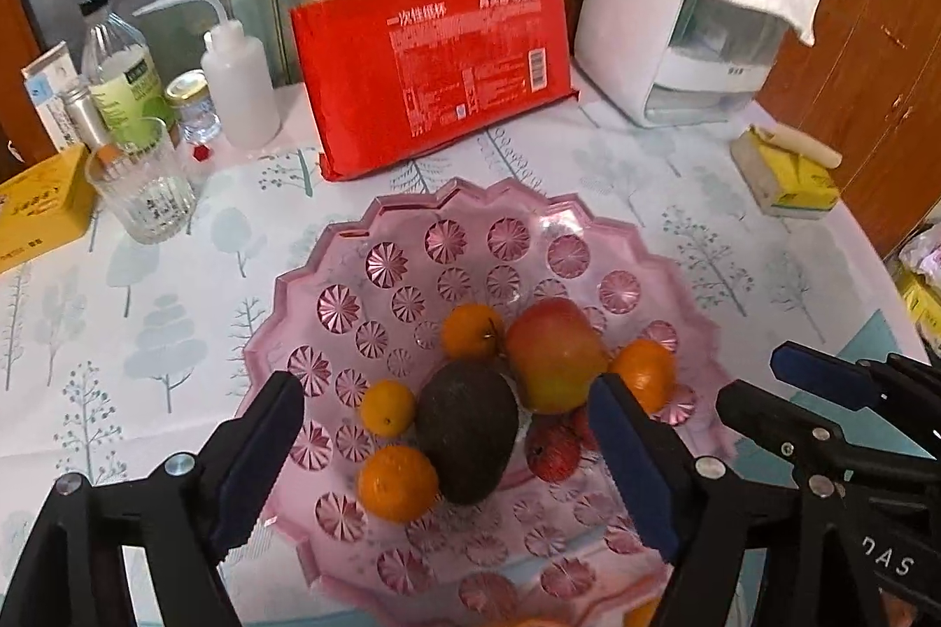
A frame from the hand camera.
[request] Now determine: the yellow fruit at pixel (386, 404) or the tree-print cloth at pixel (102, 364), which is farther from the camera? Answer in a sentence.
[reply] Seen from the camera, of the yellow fruit at pixel (386, 404) and the tree-print cloth at pixel (102, 364) the further one is the tree-print cloth.
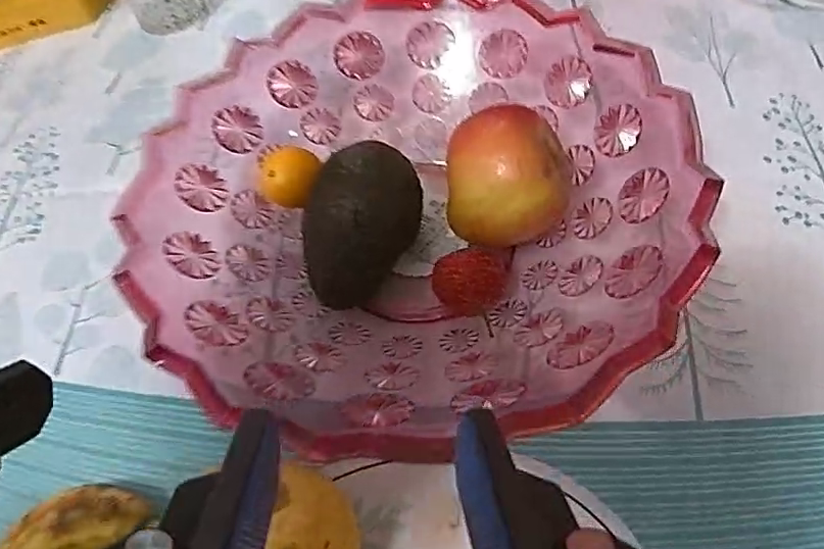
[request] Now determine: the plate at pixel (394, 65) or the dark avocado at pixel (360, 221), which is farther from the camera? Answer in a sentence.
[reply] Seen from the camera, of the plate at pixel (394, 65) and the dark avocado at pixel (360, 221) the further one is the plate.
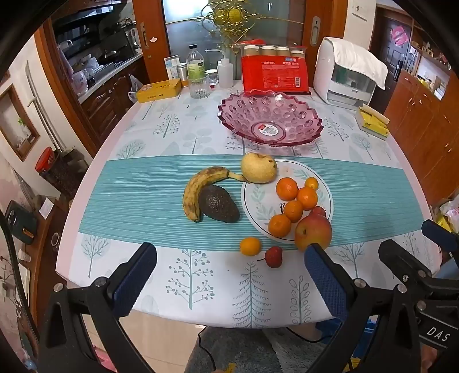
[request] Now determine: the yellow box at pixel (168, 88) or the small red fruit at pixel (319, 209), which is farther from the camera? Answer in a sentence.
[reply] Seen from the camera, of the yellow box at pixel (168, 88) and the small red fruit at pixel (319, 209) the further one is the yellow box.
